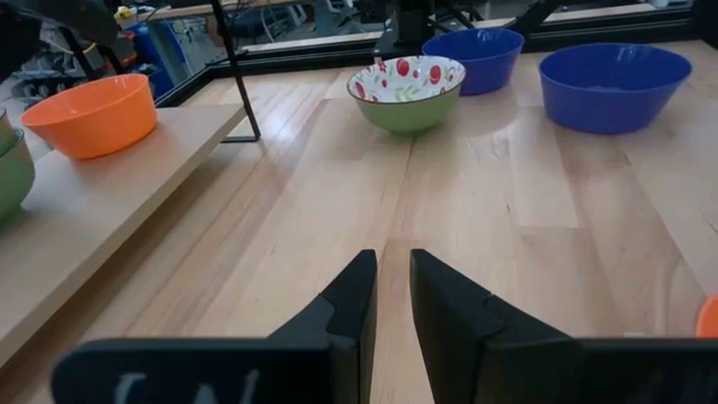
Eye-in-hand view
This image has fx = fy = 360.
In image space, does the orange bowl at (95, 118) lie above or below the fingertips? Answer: Above.
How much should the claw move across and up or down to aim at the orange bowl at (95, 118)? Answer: 259 mm to the left / 17 mm up.
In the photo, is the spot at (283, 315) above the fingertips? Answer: No.
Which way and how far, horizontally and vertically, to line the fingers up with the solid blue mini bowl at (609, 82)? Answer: 259 mm to the right / 48 mm up.
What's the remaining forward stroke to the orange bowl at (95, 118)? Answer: Approx. 246 mm.
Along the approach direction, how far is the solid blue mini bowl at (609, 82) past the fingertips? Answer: Approx. 319 mm.
